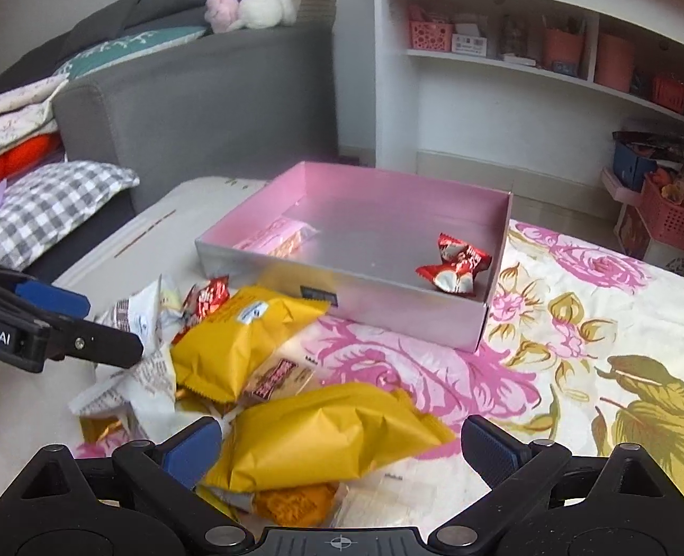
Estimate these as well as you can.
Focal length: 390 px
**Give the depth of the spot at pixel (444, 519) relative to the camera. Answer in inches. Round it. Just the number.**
7

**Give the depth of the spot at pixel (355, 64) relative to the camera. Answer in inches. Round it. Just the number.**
45

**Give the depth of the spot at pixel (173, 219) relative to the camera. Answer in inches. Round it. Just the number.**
19

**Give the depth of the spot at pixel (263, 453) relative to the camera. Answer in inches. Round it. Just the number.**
7

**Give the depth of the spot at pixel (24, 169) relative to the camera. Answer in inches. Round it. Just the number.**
21

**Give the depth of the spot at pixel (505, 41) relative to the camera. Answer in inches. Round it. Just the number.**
35

